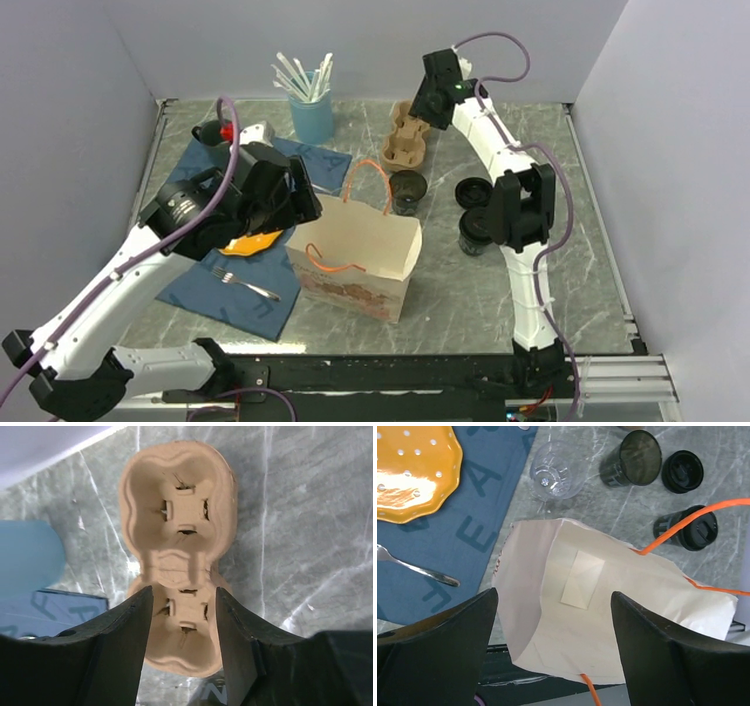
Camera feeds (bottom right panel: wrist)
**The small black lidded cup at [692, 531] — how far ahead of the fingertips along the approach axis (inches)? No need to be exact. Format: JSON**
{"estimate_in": 10}

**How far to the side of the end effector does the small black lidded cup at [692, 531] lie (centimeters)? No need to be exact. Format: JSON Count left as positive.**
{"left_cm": -24}

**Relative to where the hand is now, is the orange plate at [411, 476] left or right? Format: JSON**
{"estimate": "left"}

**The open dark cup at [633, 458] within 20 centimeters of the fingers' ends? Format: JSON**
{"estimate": false}

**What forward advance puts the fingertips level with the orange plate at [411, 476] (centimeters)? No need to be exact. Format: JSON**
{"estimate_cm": 23}

